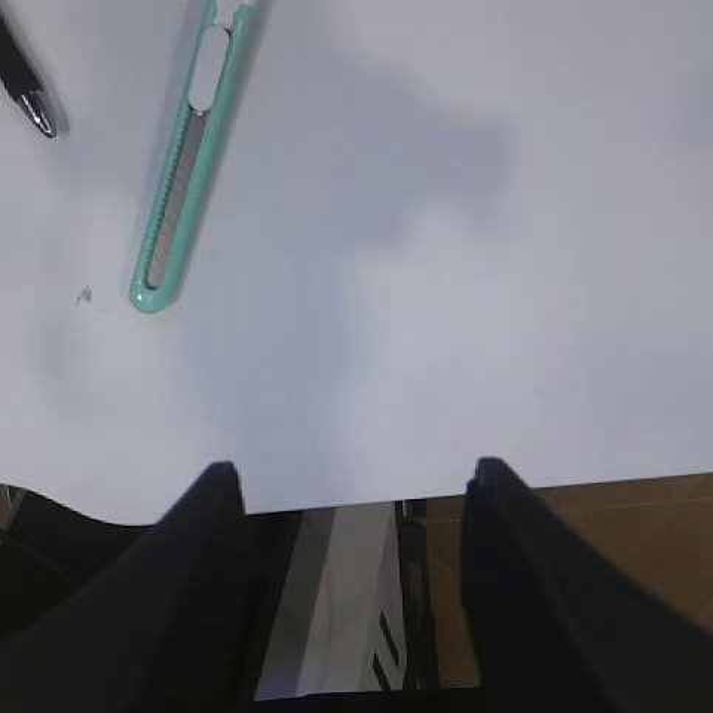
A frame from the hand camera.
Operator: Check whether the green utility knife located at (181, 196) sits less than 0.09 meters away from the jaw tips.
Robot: no
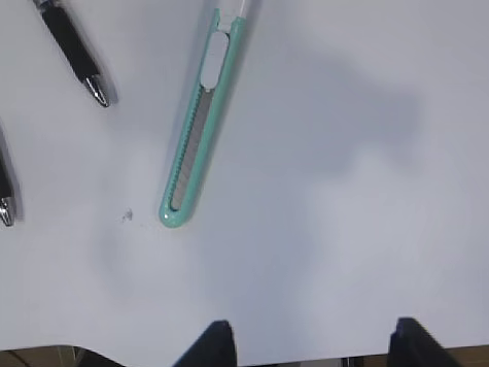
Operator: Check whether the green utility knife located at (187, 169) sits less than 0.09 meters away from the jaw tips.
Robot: no
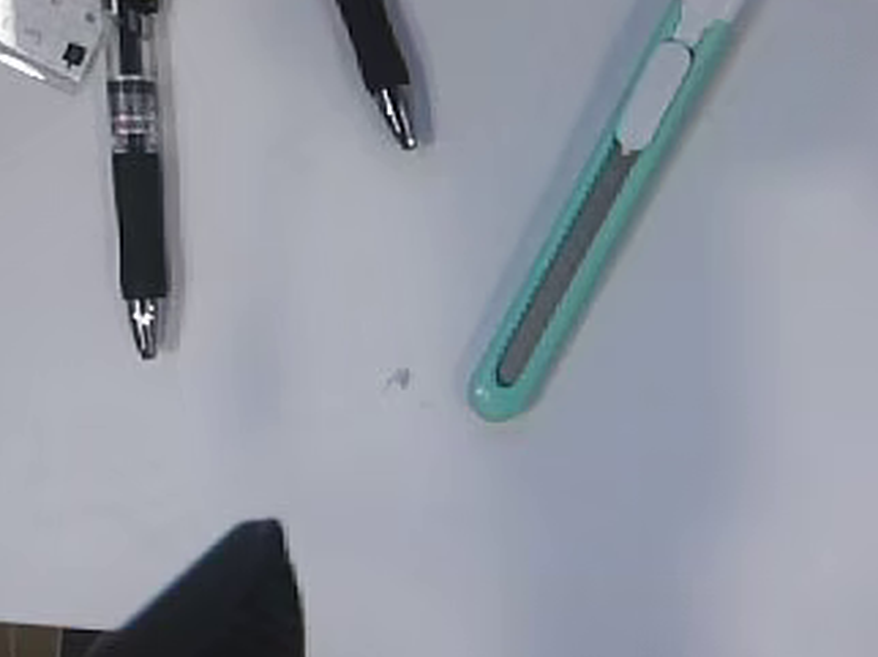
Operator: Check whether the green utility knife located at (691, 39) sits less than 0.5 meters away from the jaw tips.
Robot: yes
